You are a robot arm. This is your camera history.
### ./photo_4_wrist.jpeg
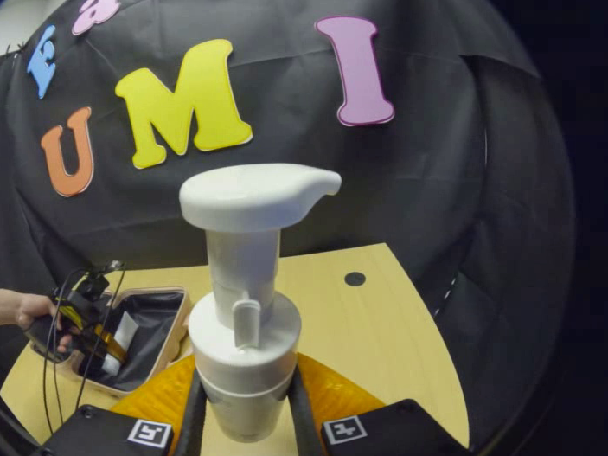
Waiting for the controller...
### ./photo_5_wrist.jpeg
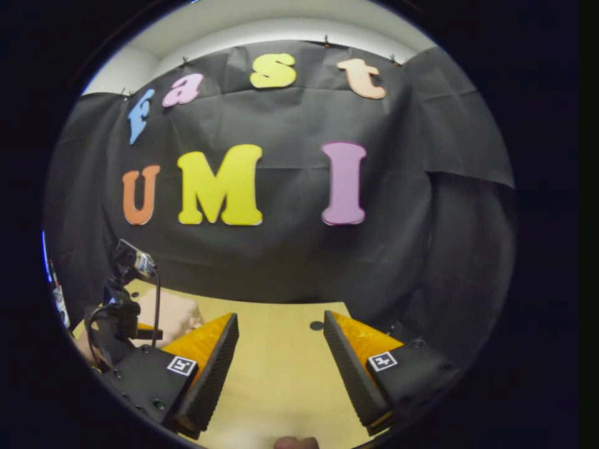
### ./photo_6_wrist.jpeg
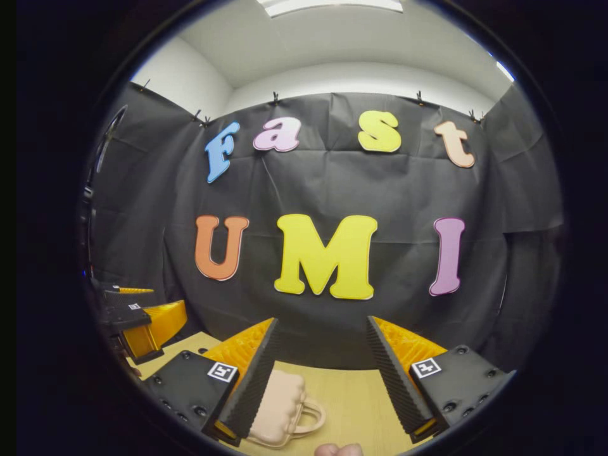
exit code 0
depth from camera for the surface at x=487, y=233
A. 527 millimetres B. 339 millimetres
A
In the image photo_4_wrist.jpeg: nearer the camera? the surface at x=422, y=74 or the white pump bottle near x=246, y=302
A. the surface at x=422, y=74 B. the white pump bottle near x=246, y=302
B
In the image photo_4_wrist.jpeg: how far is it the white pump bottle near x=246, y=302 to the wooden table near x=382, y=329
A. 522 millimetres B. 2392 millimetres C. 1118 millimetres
A
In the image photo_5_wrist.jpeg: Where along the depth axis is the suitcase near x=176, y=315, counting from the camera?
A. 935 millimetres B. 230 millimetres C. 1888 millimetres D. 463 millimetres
D
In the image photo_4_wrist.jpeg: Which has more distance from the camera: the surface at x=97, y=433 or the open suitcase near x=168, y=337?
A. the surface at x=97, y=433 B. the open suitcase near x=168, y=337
B
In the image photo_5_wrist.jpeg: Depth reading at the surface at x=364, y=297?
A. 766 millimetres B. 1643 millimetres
A
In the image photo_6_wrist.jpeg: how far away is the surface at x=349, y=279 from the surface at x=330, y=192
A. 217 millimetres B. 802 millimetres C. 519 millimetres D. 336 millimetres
D
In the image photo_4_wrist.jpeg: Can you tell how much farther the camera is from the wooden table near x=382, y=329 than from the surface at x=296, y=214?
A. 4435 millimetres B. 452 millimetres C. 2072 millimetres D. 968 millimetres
B
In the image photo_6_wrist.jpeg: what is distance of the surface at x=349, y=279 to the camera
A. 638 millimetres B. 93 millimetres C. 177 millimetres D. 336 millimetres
A
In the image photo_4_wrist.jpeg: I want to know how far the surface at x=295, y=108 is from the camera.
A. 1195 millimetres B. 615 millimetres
B
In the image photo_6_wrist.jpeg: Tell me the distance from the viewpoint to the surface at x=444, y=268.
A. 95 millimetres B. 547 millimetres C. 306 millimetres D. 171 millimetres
B
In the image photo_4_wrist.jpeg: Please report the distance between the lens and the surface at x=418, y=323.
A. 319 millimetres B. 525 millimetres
B
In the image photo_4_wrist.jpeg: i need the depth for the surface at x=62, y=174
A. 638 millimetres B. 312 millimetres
A
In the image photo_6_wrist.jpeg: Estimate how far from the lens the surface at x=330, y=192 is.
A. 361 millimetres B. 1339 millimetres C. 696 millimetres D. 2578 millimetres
C
